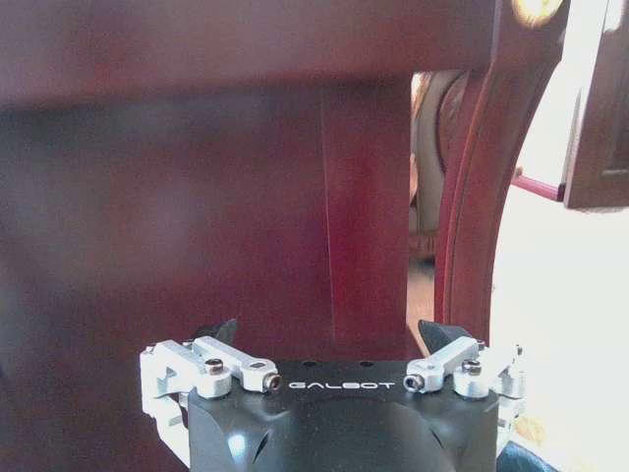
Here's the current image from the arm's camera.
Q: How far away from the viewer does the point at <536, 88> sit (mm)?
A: 359 millimetres
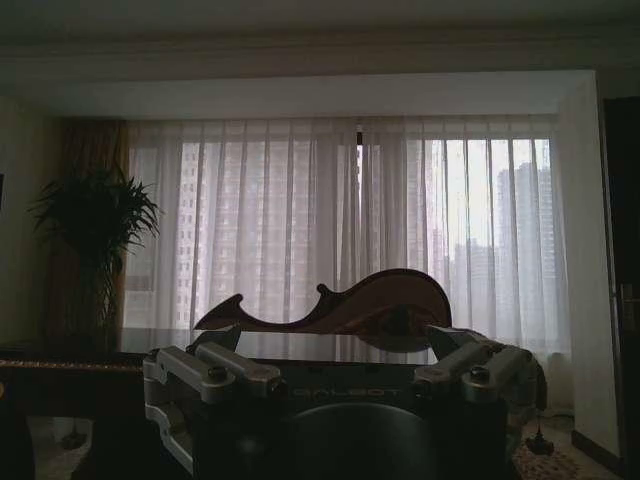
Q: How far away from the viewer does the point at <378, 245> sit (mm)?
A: 3102 millimetres
